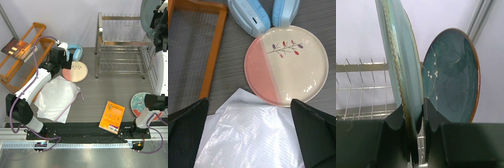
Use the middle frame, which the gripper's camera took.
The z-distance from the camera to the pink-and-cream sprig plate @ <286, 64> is 35.6 centimetres.
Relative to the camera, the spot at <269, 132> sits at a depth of 34.4 centimetres.
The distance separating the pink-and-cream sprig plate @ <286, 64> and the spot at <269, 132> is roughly 17.7 centimetres.
